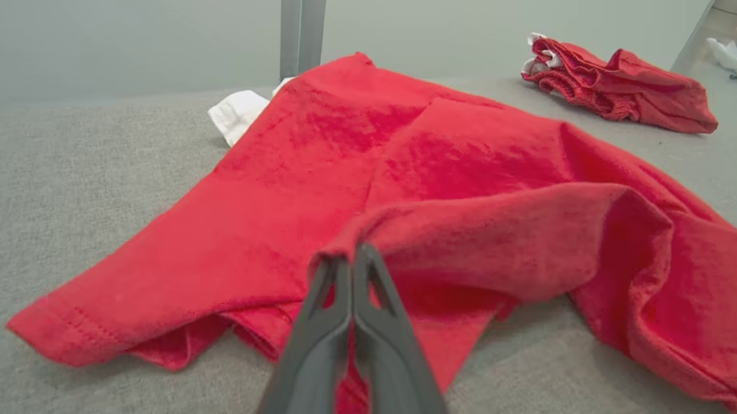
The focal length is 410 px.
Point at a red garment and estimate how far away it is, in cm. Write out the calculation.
Location: (624, 88)
Edge pixels: (616, 119), (627, 51)
Size in the image = √((627 − 616)² + (119 − 51)²) = 69 px
Physical size ≈ 6.2 cm
Distance = focal length × physical size / size in the image = 410 × 6.2 / 69 = 36.8 cm
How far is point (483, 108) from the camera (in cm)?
22.1
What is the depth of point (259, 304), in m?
0.162
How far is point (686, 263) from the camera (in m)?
0.176
